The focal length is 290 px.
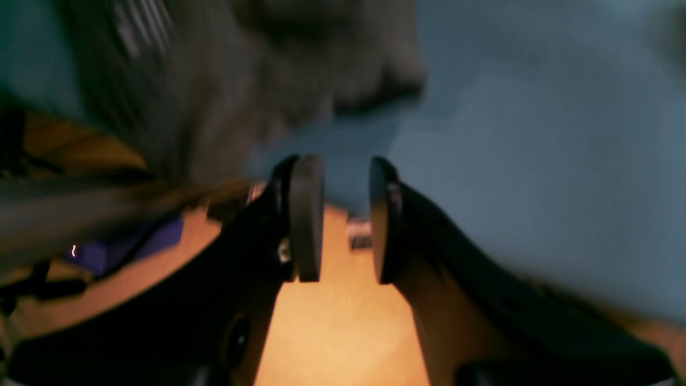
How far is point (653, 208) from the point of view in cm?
19.4

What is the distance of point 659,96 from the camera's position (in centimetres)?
18.4

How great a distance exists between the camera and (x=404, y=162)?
202 millimetres

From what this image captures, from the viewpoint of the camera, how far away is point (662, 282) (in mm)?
203

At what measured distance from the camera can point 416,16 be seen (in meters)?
0.19

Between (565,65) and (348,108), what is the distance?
0.14 metres

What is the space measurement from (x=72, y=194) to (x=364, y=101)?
275mm

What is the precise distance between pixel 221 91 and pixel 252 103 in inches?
0.91

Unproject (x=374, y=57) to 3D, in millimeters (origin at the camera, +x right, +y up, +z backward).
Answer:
(21, 90, -193)

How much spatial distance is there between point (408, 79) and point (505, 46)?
0.06 meters

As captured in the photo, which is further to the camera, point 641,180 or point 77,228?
point 77,228

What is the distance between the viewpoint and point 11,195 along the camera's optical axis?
22.9 cm

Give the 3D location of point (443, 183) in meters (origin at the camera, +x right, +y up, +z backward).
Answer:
(0.069, 0.007, -0.201)

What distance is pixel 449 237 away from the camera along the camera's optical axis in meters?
0.07

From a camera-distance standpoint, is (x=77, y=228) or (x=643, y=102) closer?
(x=643, y=102)

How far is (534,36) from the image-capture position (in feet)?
0.60

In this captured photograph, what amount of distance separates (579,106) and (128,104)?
1.027ft

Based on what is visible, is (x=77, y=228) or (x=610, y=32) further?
(x=77, y=228)

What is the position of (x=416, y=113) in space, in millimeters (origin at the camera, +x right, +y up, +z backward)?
(49, 54, -198)

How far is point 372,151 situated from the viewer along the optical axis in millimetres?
203

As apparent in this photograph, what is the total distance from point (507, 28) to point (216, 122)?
0.20m
